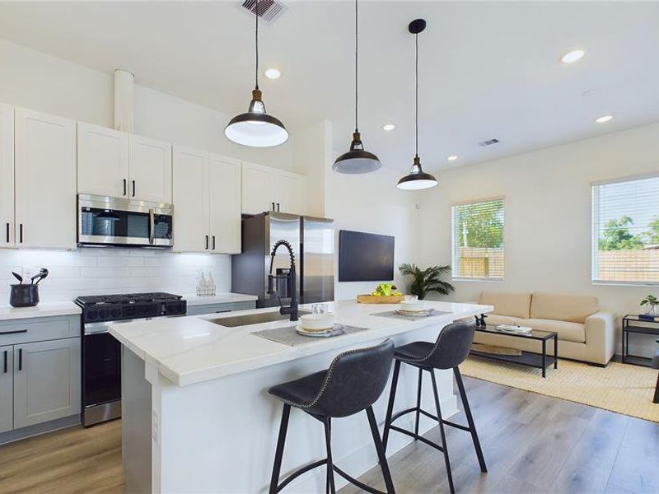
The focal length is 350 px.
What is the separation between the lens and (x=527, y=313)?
18.2ft

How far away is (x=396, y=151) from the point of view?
225 inches

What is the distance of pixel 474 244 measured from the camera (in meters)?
6.54

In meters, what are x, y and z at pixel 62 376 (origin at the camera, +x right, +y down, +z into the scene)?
(-2.03, 0.98, 2.49)

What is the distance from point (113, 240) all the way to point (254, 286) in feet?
4.73

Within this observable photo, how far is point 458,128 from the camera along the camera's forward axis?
4822 millimetres

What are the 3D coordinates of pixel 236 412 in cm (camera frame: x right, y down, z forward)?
(-43, 76, 158)

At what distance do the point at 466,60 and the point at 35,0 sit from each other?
3.42 meters

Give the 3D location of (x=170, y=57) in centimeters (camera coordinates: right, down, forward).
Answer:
(-145, -171, 303)

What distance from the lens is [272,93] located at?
12.2ft

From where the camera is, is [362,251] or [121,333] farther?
[362,251]

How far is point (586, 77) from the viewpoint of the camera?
358 cm

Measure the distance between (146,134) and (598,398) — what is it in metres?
5.20

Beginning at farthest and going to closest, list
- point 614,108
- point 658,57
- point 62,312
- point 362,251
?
1. point 362,251
2. point 614,108
3. point 658,57
4. point 62,312

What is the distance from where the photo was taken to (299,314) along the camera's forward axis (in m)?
2.41

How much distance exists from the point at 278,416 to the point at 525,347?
13.3ft

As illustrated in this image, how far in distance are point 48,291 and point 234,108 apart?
8.93ft

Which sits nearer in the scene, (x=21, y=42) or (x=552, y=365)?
(x=21, y=42)

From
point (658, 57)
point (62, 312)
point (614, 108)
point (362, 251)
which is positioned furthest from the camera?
point (362, 251)

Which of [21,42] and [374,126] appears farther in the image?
[374,126]

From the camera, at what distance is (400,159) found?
6.16 metres

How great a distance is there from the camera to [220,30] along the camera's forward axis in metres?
2.69

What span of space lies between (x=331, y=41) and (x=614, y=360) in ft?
17.5
